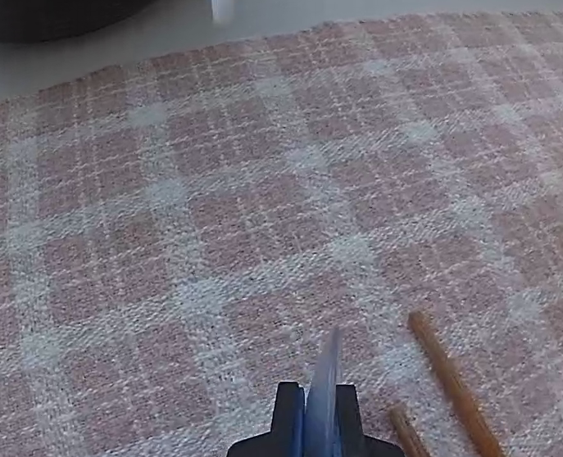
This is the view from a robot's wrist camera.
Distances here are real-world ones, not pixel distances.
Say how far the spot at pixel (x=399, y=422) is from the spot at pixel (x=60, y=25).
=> My estimate is 8.1 inches.
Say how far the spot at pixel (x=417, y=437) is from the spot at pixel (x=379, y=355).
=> My estimate is 1.0 inches.
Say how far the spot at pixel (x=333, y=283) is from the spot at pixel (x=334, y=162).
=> My estimate is 1.8 inches.
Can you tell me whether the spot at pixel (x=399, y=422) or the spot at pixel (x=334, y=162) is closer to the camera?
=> The spot at pixel (x=399, y=422).
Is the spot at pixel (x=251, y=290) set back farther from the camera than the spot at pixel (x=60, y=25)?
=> no
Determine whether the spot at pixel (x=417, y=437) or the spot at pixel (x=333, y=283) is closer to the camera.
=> The spot at pixel (x=417, y=437), by the look of it.
